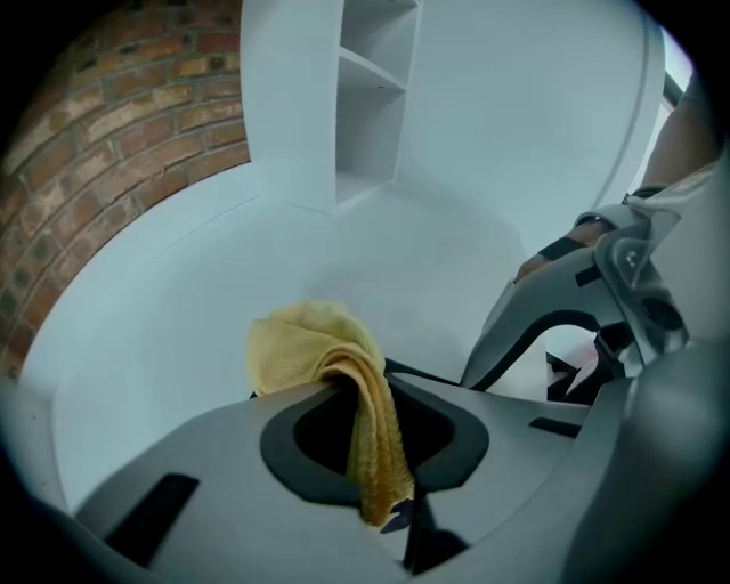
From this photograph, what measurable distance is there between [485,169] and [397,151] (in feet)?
0.728

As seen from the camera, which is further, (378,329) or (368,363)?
(378,329)

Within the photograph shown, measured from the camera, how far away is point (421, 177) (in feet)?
1.294

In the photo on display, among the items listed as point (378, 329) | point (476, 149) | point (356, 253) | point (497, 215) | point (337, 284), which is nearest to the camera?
point (378, 329)

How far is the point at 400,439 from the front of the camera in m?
0.082

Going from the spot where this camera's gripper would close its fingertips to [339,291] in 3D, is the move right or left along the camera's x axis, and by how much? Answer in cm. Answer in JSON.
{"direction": "left", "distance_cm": 3.6}

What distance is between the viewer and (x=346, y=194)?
1.039ft

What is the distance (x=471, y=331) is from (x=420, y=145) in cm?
44.2

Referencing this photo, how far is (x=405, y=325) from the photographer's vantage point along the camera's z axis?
15.6 centimetres

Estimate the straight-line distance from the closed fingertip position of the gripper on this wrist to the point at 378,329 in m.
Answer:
0.046

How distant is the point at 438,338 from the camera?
150 millimetres

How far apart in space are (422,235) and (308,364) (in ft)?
0.815

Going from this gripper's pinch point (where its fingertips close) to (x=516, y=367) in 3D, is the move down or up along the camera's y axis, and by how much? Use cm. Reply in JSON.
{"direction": "down", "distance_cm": 2.4}

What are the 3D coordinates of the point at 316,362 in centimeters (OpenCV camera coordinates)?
(-3.2, 4.6, 10.3)

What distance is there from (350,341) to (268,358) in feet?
0.197

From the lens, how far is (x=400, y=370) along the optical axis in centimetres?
12.6

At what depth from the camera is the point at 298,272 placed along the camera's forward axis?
19.0cm

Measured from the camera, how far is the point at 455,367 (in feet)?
0.434

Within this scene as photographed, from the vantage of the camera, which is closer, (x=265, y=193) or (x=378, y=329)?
(x=378, y=329)

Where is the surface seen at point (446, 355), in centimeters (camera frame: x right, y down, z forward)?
(7.1, 5.8, 13.9)

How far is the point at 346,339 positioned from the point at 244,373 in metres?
0.091

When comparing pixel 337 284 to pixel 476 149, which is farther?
pixel 476 149

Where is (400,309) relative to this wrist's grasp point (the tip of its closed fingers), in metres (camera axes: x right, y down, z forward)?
(0.026, -0.034, 0.058)

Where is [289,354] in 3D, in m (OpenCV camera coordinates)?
(-0.053, 0.044, 0.108)

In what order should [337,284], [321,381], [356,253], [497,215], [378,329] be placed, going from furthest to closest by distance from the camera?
[497,215] → [356,253] → [337,284] → [378,329] → [321,381]

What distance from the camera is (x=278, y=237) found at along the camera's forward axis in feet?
0.758

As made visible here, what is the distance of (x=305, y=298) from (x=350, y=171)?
457 millimetres
